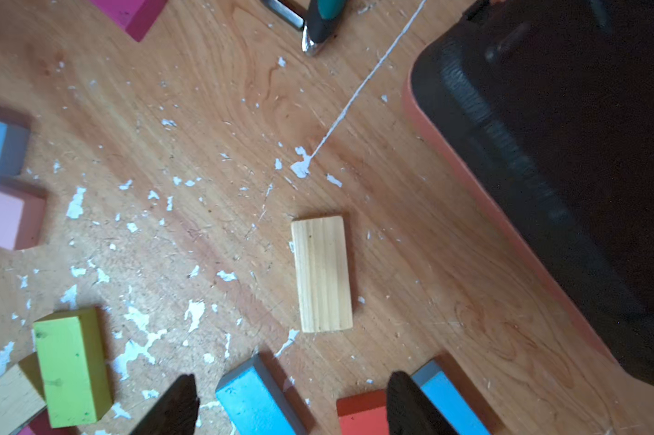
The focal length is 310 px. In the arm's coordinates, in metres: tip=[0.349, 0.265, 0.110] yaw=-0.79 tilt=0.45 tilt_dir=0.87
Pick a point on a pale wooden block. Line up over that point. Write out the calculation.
Pale wooden block: pixel (320, 275)
Spot straight below the gripper: (301, 308)
Offset right in the image ≈ 0.011 m
Offset up in the image ≈ 0.018 m
Image right, in the arm's axes = (cos(yaw), sin(yaw)) = (cos(-0.79), sin(-0.79)) = (0.704, -0.710)
Image up, in the arm's axes = (-sin(yaw), cos(yaw)) = (0.710, 0.704)
Move = offset right · image right + offset up · image up = 0.011 · (0.704, -0.710) + 0.018 · (0.710, 0.704) = (0.021, 0.005) m
Goal = tip + move = (0.349, 0.265) + (0.021, 0.005) = (0.370, 0.270) m
Distance to move = √(0.021² + 0.005²) = 0.022 m
Lined up before the move (within 0.02 m)? 0.022 ≥ 0.02, so no
